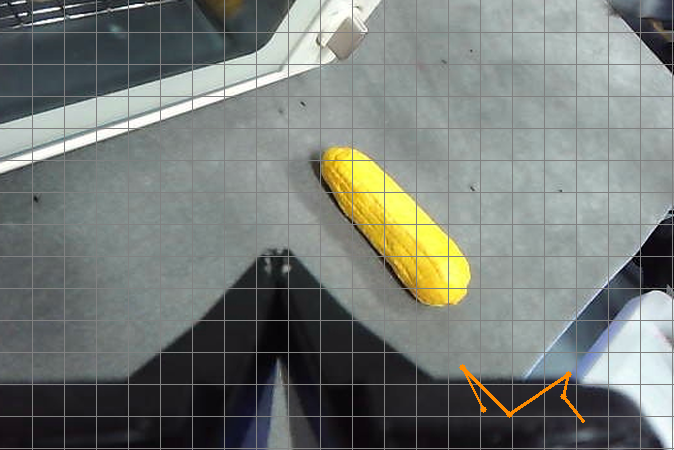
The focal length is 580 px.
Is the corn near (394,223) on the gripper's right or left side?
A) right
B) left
A
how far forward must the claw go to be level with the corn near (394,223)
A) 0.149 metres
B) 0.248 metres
B
